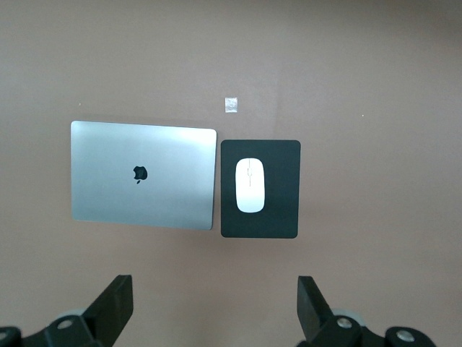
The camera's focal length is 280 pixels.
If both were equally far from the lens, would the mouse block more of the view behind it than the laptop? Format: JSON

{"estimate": "no"}

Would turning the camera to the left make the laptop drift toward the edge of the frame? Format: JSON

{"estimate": "no"}

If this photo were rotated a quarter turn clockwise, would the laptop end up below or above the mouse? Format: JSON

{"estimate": "above"}

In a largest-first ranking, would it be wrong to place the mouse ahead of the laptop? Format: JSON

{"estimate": "yes"}

